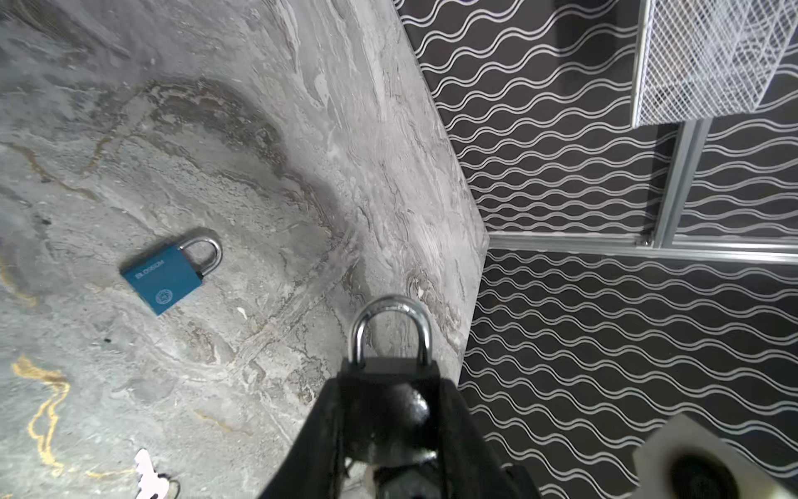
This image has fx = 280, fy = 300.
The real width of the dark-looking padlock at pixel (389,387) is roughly 0.030 metres.
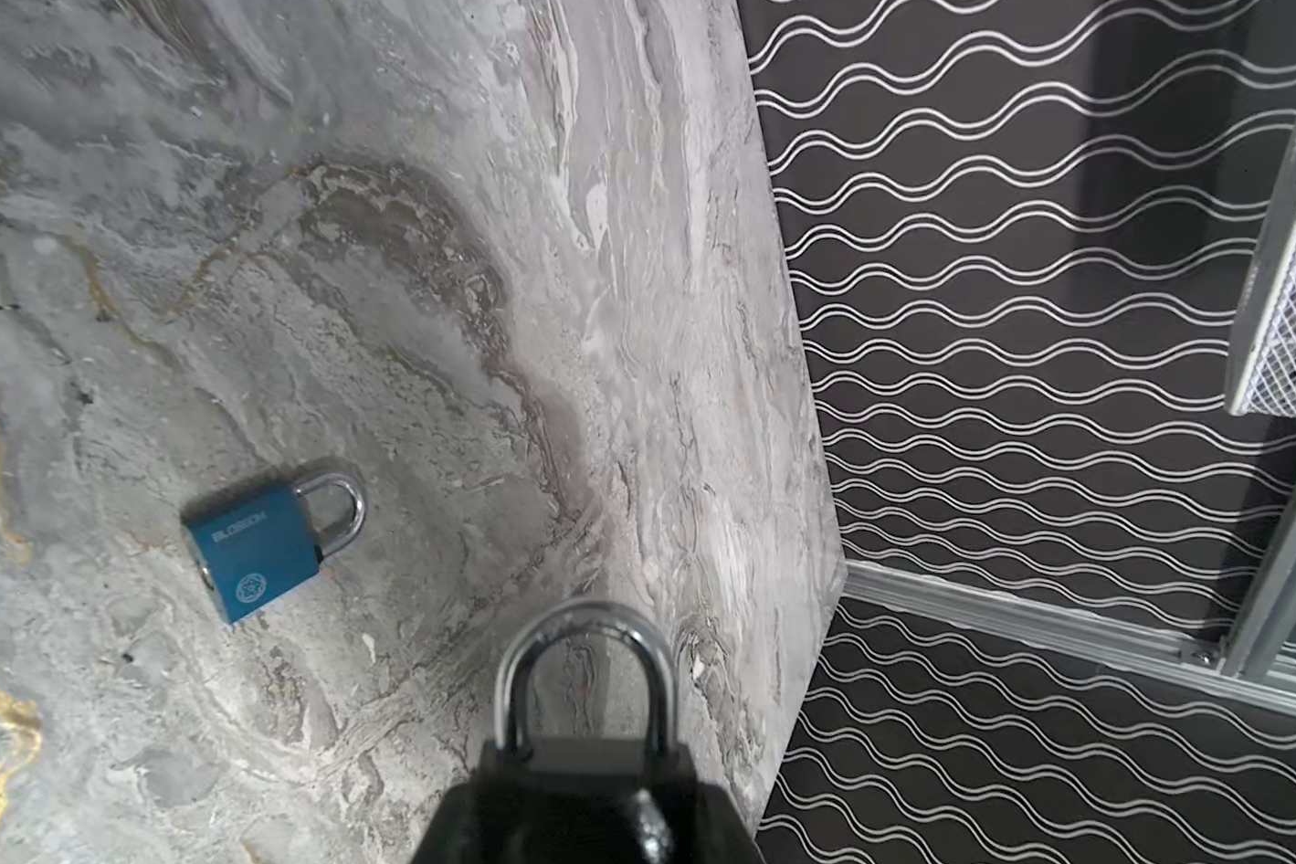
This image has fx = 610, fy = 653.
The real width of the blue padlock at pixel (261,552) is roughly 0.036 metres.
